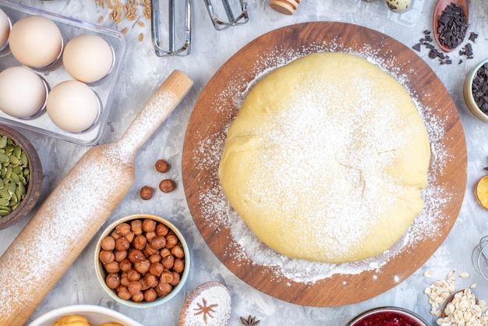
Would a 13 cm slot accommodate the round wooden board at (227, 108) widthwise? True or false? false
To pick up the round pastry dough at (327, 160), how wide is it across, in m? 0.180 m
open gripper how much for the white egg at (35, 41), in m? 0.047 m
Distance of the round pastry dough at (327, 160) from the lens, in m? 0.643 m
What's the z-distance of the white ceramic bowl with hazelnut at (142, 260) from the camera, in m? 0.715 m
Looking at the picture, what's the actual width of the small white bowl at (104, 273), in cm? 9.1 cm
